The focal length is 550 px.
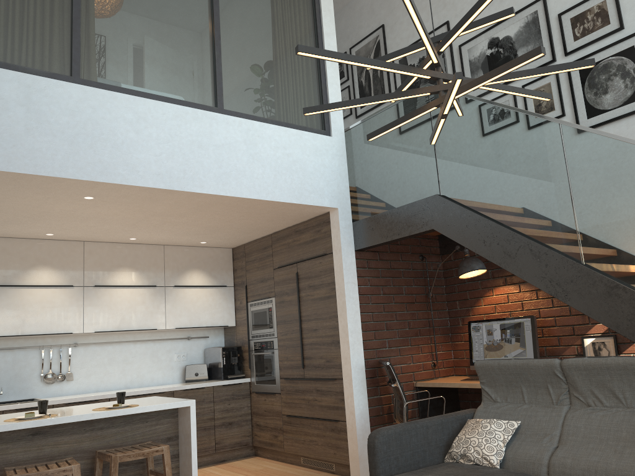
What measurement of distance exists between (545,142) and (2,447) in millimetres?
3985

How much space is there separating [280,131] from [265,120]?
16 cm

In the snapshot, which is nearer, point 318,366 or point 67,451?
point 67,451

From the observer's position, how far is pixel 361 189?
5162 mm

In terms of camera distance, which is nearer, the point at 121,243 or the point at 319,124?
the point at 319,124

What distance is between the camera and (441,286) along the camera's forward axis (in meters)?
5.77

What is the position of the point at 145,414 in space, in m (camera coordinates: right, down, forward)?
(-1.23, 1.27, 3.93)

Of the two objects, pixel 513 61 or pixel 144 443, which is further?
pixel 144 443

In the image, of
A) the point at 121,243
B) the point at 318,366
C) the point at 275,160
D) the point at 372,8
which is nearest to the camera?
the point at 275,160

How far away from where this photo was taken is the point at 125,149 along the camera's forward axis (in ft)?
13.1

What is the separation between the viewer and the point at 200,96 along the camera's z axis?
4.52 meters

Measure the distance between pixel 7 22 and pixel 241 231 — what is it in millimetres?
2826

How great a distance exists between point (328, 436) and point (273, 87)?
10.6ft

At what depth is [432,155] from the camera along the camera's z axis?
14.7ft

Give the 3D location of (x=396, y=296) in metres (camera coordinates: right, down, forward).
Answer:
(0.77, 0.57, 5.34)

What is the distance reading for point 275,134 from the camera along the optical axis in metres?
4.84

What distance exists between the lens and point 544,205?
366 cm

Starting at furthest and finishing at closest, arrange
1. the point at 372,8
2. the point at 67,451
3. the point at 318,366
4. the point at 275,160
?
the point at 372,8
the point at 318,366
the point at 275,160
the point at 67,451

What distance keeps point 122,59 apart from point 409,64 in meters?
3.41

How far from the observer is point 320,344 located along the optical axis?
5.22m

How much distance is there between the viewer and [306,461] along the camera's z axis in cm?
535

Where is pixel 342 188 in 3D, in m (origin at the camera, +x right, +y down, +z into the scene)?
(0.24, -0.47, 5.19)

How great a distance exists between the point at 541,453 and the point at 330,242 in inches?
104
